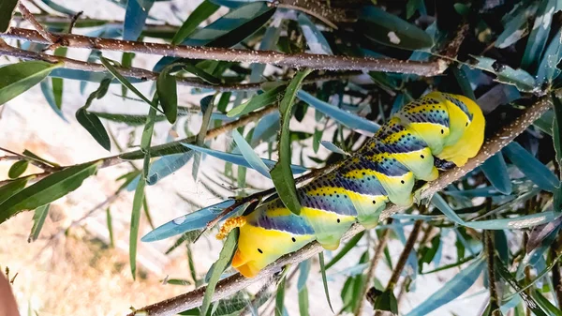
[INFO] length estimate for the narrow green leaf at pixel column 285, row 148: 4.0 centimeters
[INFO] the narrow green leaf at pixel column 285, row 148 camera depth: 20.7 centimeters
